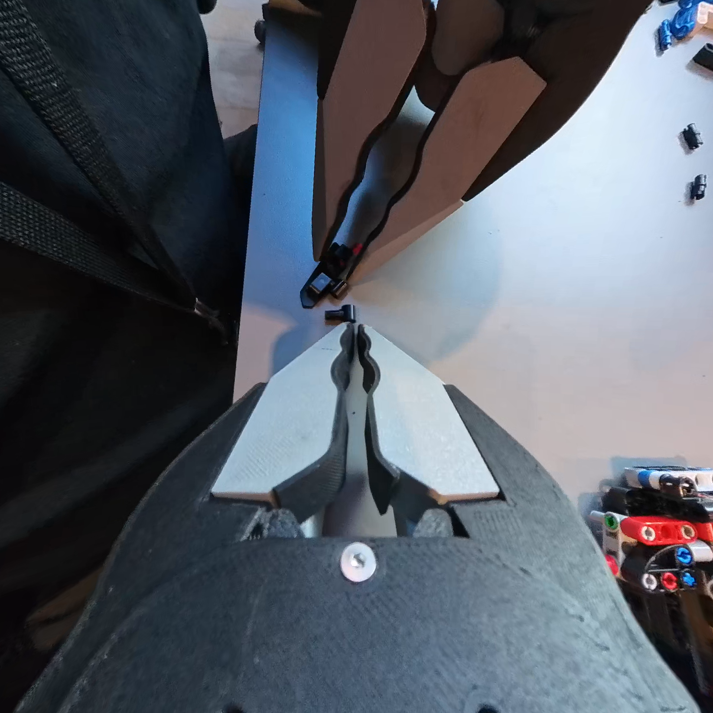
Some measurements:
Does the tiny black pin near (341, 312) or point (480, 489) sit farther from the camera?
That's the tiny black pin near (341, 312).

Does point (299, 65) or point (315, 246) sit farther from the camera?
That's point (299, 65).

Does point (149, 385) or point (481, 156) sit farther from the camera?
That's point (149, 385).

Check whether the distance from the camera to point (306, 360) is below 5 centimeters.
No.

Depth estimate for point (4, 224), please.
The depth is 7.3 centimeters.

